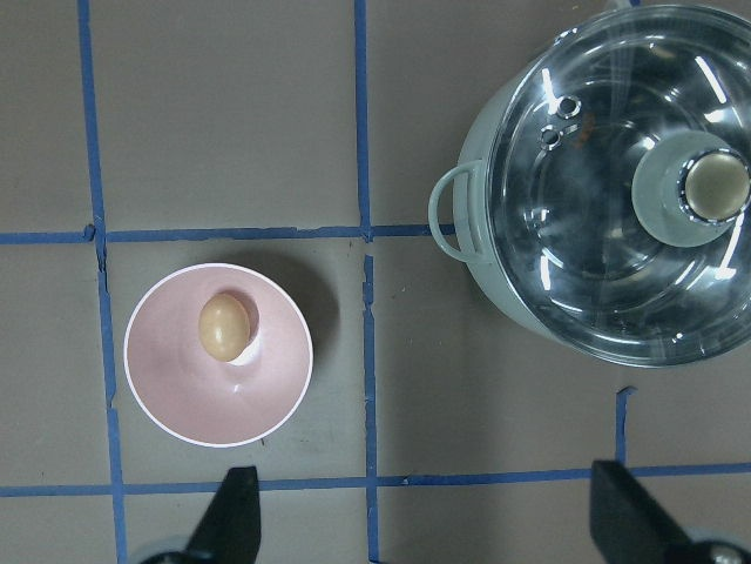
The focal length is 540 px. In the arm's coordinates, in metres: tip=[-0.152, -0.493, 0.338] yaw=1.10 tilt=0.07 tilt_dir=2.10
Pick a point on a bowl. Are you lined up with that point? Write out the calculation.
Bowl: pixel (209, 402)
Spot straight below the gripper: (381, 326)
Gap right in the picture ~ -0.151 m
Gap up in the picture ~ -0.060 m
Picture right, in the arm's axes = (cos(yaw), sin(yaw)) = (cos(1.10), sin(1.10)) = (0.454, 0.891)
Picture up, in the arm's axes = (-sin(yaw), cos(yaw)) = (-0.891, 0.454)
Move = gap right * picture right + gap up * picture up = -0.151 * (0.454, 0.891) + (-0.060) * (-0.891, 0.454) = (-0.015, -0.162) m
Target = tip + move = (-0.152, -0.493) + (-0.015, -0.162) = (-0.167, -0.655) m
Length of the move = sqrt((-0.015)**2 + (-0.162)**2) = 0.163 m
Lined up (within 0.02 m)? 0.163 >= 0.02, so no
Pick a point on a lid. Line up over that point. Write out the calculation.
Lid: pixel (618, 176)
Spot straight below the gripper: (381, 326)
Gap right in the picture ~ 0.198 m
Gap up in the picture ~ 0.127 m
Picture right, in the arm's axes = (cos(yaw), sin(yaw)) = (cos(1.10), sin(1.10)) = (0.454, 0.891)
Picture up, in the arm's axes = (-sin(yaw), cos(yaw)) = (-0.891, 0.454)
Move = gap right * picture right + gap up * picture up = 0.198 * (0.454, 0.891) + 0.127 * (-0.891, 0.454) = (-0.023, 0.234) m
Target = tip + move = (-0.152, -0.493) + (-0.023, 0.234) = (-0.175, -0.259) m
Length of the move = sqrt((-0.023)**2 + 0.234**2) = 0.235 m
Already lined up (within 0.02 m)? 0.235 >= 0.02, so no
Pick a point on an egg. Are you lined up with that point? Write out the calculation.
Egg: pixel (223, 322)
Spot straight below the gripper: (381, 326)
Gap right in the picture ~ -0.134 m
Gap up in the picture ~ 0.010 m
Picture right, in the arm's axes = (cos(yaw), sin(yaw)) = (cos(1.10), sin(1.10)) = (0.454, 0.891)
Picture up, in the arm's axes = (-sin(yaw), cos(yaw)) = (-0.891, 0.454)
Move = gap right * picture right + gap up * picture up = -0.134 * (0.454, 0.891) + 0.010 * (-0.891, 0.454) = (-0.070, -0.115) m
Target = tip + move = (-0.152, -0.493) + (-0.070, -0.115) = (-0.222, -0.608) m
Length of the move = sqrt((-0.070)**2 + (-0.115)**2) = 0.135 m
Lined up (within 0.02 m)? 0.135 >= 0.02, so no
